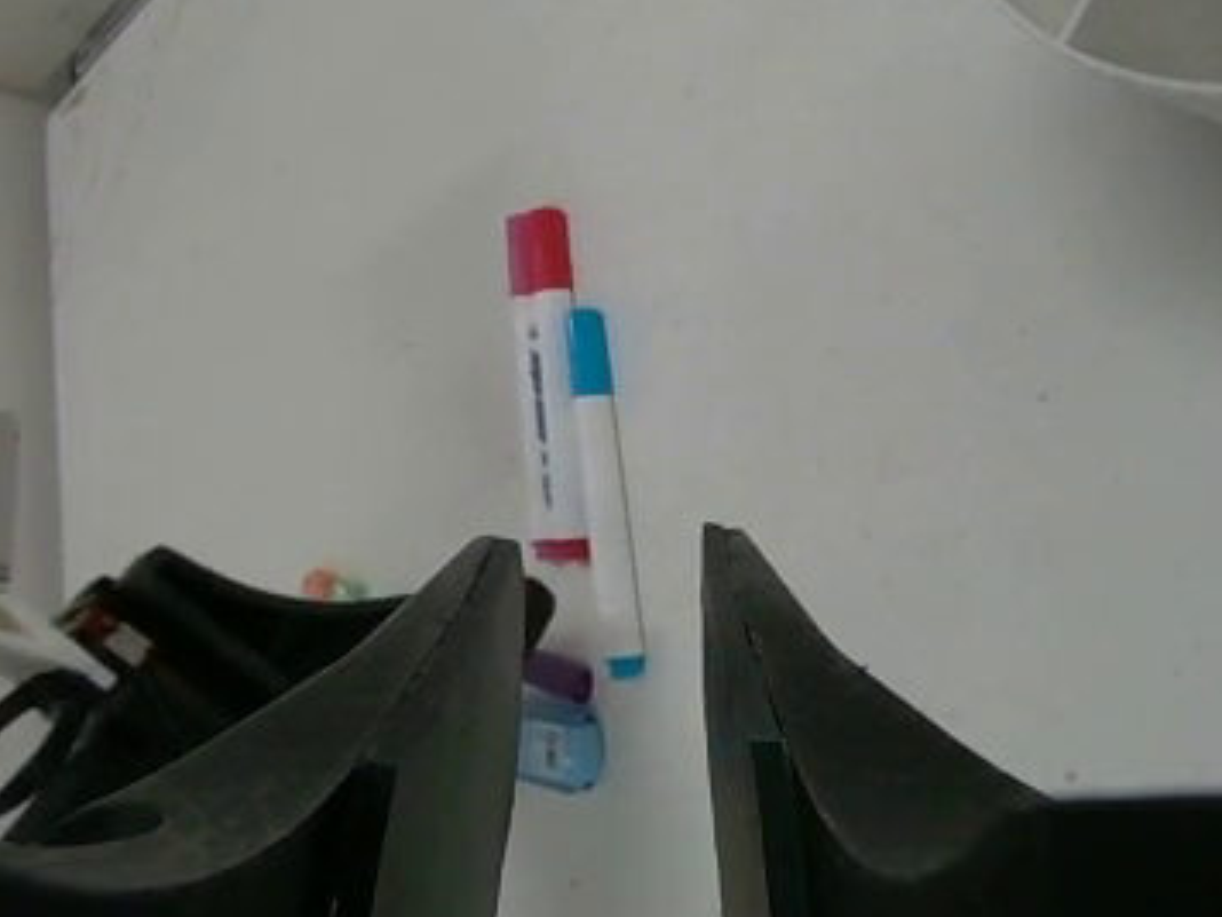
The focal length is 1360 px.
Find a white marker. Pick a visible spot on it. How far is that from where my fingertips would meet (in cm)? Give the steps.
Where the fingertips would meet: at (610, 560), depth ~ 14.9 cm
White marker: at (619, 595), depth ~ 44.0 cm
Forward = object depth - fingertip depth = 44.0 - 14.9 = 29.1 cm
Right of the fingertips ~ -0.7 cm
Down from the fingertips ~ 4.9 cm
Distance = sqrt(forward**2 + right**2 + down**2) = sqrt(29.1**2 + (-0.7)**2 + 4.9**2) = 29.5 cm
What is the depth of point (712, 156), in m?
0.426
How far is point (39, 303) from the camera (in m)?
0.890
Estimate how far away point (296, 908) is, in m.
0.061
